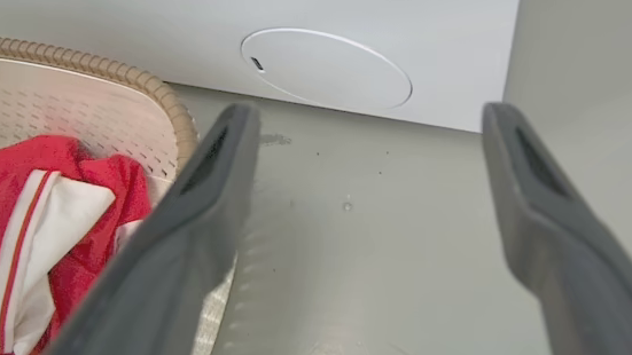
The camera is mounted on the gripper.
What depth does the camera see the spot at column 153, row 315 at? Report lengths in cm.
7.2

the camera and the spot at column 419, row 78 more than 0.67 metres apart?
No

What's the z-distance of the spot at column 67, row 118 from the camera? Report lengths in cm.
41.6

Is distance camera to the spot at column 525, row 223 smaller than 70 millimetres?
No

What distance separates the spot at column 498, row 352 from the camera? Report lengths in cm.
37.2

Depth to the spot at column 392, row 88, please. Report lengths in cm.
36.2

